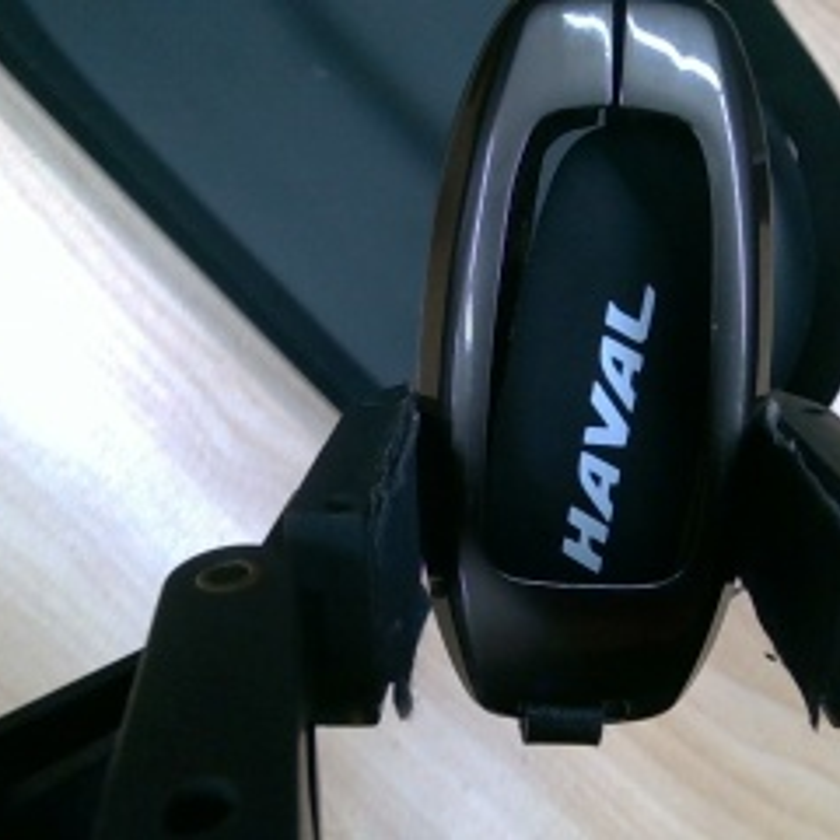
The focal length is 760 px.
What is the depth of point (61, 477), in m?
0.212
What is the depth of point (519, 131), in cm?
7.5
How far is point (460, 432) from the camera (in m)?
0.080
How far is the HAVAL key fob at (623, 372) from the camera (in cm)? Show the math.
Physical span: about 3.7 cm
Edges: (420, 354), (765, 385)
Span in the image = sqrt((765 - 420)^2 + (385 - 354)^2) = 346 px
Depth = focal length * physical span / span in the image = 760 * 3.7 / 346 = 8.1 cm
